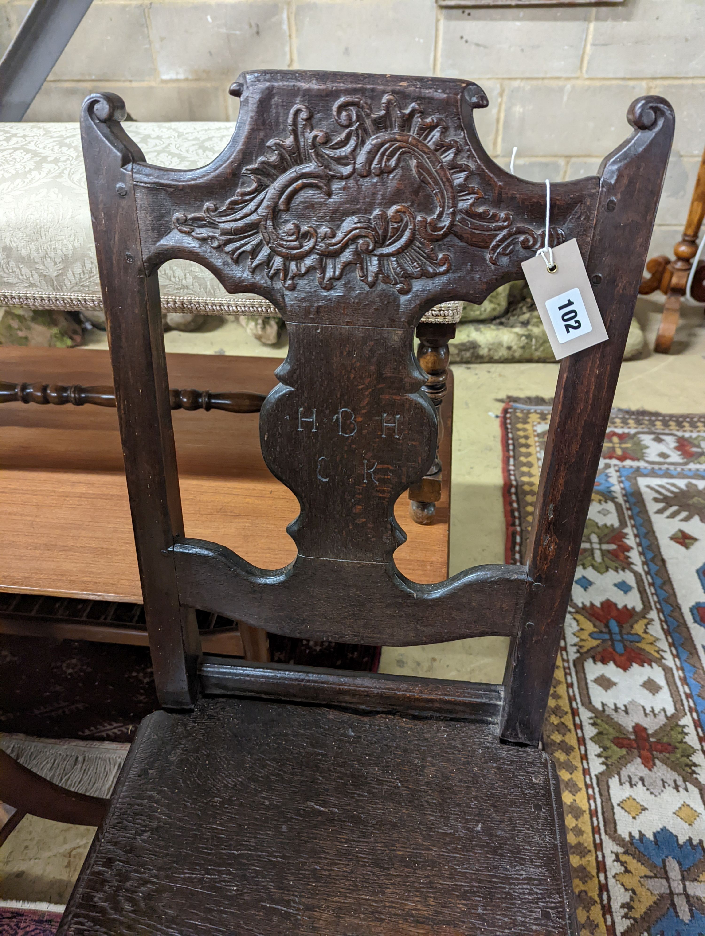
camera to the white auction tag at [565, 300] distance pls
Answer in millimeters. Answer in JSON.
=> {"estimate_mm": 808}
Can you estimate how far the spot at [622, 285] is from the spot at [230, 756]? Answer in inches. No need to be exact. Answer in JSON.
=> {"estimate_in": 25}
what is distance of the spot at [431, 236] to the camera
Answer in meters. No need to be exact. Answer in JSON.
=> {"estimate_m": 0.80}
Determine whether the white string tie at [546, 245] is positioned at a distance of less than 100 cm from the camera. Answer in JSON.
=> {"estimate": true}
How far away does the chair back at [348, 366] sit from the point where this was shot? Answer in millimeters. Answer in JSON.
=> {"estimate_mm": 866}
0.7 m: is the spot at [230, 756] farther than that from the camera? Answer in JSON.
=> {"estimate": true}
